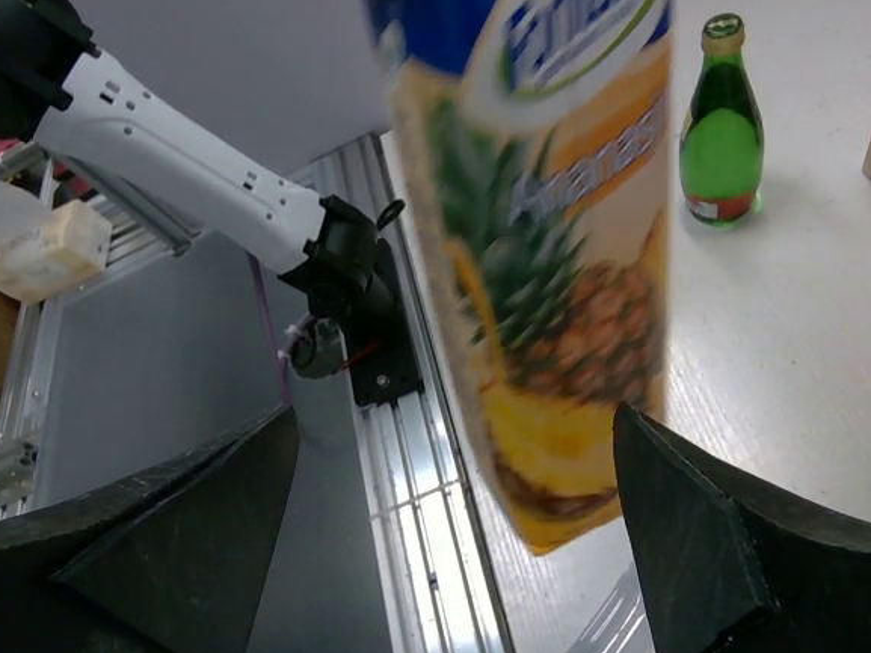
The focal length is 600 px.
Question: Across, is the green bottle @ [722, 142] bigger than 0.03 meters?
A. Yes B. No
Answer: A

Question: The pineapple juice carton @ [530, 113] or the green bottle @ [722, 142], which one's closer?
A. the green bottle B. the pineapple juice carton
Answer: B

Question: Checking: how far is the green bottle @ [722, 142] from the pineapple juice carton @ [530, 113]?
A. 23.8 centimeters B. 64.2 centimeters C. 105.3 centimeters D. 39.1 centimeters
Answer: D

